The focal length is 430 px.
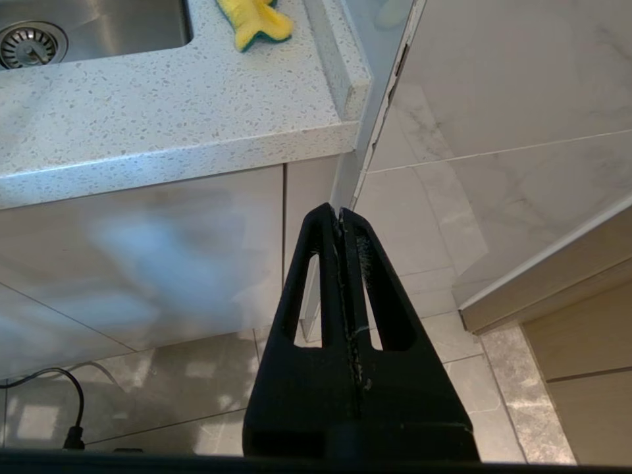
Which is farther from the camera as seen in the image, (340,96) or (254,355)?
(254,355)

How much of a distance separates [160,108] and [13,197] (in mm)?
129

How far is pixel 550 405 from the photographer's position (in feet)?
3.797

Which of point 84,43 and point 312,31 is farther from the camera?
point 84,43

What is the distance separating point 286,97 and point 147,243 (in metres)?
0.232

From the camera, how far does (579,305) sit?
3.175ft

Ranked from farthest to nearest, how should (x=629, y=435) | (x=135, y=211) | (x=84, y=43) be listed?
(x=629, y=435), (x=84, y=43), (x=135, y=211)

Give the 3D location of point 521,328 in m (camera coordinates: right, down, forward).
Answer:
(0.556, 0.247, 1.175)

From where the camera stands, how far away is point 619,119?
0.384 metres

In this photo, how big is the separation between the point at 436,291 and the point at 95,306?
631 mm

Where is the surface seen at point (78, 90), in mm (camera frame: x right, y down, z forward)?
(-183, -113, 320)

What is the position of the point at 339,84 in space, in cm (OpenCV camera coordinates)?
(1.7, -11.3, 31.5)

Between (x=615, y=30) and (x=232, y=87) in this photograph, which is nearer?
(x=615, y=30)

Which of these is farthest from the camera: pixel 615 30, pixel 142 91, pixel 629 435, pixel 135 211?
pixel 629 435

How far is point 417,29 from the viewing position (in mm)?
235

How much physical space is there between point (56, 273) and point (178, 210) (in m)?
0.199

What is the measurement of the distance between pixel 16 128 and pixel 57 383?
911 millimetres

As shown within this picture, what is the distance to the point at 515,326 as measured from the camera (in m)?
1.173

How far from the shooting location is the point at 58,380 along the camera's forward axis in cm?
99.6

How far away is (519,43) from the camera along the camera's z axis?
263 mm

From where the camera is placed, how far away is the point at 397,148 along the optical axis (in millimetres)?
341

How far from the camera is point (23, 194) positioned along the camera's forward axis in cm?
30.6

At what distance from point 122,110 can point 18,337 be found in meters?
0.562
